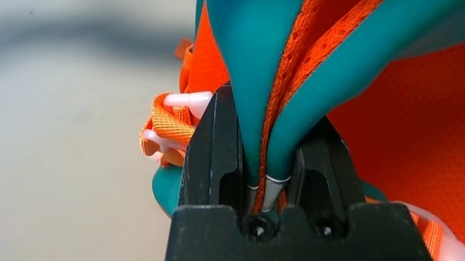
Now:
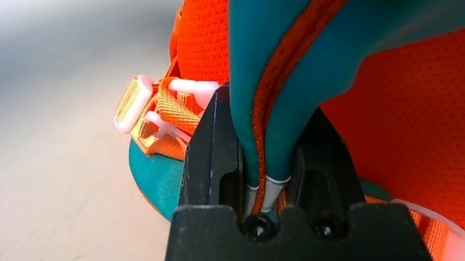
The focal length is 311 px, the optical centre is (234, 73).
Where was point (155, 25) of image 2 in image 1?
[153, 49]
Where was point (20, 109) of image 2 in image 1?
[31, 134]
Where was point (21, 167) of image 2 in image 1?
[34, 187]
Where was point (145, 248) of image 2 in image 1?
[152, 251]
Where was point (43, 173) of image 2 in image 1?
[54, 190]
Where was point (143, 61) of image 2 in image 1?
[143, 82]
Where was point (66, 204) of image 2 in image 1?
[77, 217]
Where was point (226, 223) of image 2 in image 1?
on the gripper
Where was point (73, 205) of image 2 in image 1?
[83, 217]
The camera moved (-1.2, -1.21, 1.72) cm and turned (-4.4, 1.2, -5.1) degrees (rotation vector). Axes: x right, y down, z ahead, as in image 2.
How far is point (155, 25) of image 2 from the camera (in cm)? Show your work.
In image 1: (153, 49)
Lens distortion: small
Corrected for the turn = (153, 49) rotated by (4.4, -1.2, 5.1) degrees = (149, 17)
Parallax in y = 17 - 25 = -8 px, too small to triangulate
Depth by eye ~ 34.3 cm
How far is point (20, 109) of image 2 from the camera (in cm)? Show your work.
In image 1: (31, 134)
Lens distortion: small
Corrected for the turn = (31, 134) rotated by (4.4, -1.2, 5.1) degrees = (20, 92)
Parallax in y = 92 - 109 = -17 px
Pixels from centre = 92 - 73 = 19 px
Depth = (focal length * move down - pixels from centre * move ahead) / parallax = (311 * (-1.21) - 19 * 1.72) / (-17) = (-376.31 - 32.68) / (-17) = -408.99 / (-17) = 24.1 cm
